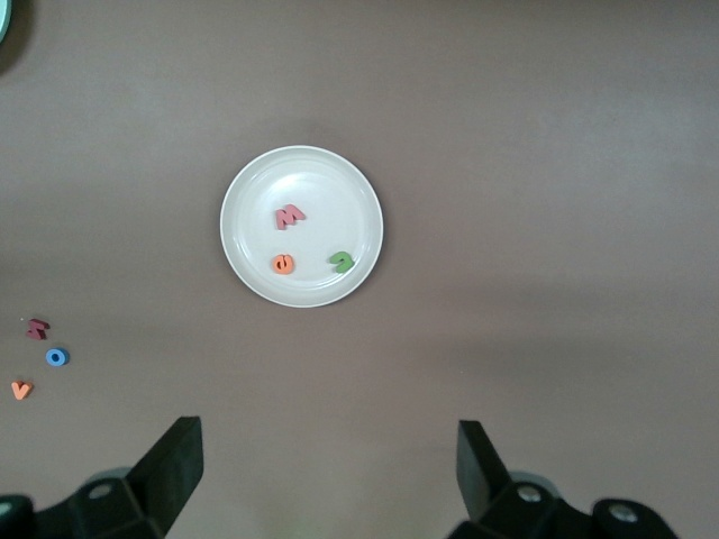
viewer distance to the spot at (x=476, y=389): 23.6 inches
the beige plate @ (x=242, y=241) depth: 21.6 inches
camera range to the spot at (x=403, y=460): 24.5 inches
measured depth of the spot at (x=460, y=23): 20.1 inches
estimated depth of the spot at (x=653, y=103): 20.9 inches
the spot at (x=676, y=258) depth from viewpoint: 22.3 inches
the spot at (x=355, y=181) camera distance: 20.8 inches
